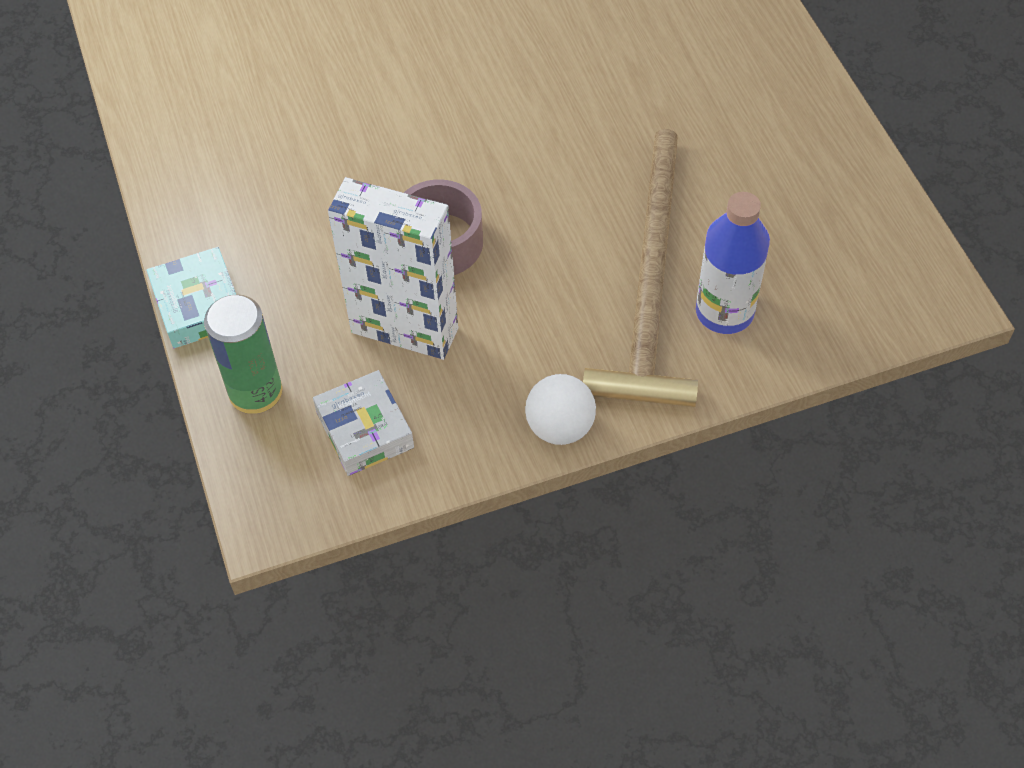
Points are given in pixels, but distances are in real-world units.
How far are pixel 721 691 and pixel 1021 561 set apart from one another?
506mm

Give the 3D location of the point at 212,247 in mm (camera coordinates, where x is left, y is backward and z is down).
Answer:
(314, -1566, -143)

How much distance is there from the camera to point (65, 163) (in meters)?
2.685

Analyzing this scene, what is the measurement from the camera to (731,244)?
54.71 inches

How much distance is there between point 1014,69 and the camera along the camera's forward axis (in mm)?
2768

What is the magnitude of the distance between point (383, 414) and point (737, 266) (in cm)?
36.2

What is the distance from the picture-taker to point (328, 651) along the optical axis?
7.152 ft

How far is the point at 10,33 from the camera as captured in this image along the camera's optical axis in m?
2.861

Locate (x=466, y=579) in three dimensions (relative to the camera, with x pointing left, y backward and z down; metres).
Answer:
(0.068, -2.237, 0.293)

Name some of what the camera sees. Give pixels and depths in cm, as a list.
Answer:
- box (395, 267): 137.7 cm

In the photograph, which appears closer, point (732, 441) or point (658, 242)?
point (658, 242)

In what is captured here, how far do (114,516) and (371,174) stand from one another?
934 mm

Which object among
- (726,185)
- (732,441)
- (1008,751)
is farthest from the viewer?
(732,441)

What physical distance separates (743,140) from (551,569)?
842 mm

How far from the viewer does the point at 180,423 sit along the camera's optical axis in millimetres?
2391

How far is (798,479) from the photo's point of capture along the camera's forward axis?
231.8cm

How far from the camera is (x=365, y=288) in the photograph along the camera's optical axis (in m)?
1.426
